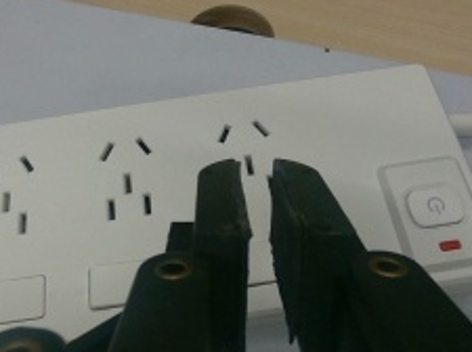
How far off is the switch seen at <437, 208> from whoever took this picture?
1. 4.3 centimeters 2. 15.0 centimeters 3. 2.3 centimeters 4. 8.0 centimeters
2.
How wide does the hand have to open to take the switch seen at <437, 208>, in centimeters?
1.2 centimeters
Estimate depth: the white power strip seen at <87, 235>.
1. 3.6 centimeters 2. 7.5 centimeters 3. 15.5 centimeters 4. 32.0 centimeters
3.
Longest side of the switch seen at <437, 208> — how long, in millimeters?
17 millimeters
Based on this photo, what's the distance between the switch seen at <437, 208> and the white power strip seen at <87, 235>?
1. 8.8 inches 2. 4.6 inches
2.
